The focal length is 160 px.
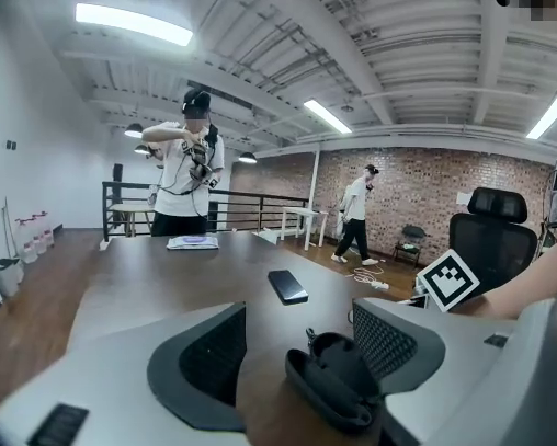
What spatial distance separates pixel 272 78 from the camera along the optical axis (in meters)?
2.275

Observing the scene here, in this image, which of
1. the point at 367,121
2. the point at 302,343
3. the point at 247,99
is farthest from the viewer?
the point at 367,121

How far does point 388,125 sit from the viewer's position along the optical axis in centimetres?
240.9

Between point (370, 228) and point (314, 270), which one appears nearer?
point (314, 270)

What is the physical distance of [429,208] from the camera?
242.5cm

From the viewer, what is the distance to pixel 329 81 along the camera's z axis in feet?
6.882

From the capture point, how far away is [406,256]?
9.235ft

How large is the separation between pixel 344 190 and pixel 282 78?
2.777 meters

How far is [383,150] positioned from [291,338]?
4.004 m

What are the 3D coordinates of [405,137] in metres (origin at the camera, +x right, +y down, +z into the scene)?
(2.613, -1.796, 2.612)

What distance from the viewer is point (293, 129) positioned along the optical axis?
167.60 inches

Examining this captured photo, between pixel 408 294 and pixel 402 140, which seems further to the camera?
pixel 402 140

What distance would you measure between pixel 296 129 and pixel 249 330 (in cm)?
489.3

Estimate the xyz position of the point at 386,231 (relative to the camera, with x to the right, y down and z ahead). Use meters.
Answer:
(2.308, 0.209, 3.111)

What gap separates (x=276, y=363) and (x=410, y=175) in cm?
378.2

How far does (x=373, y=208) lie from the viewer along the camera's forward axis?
3310 mm

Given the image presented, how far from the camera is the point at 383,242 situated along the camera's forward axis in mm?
3172
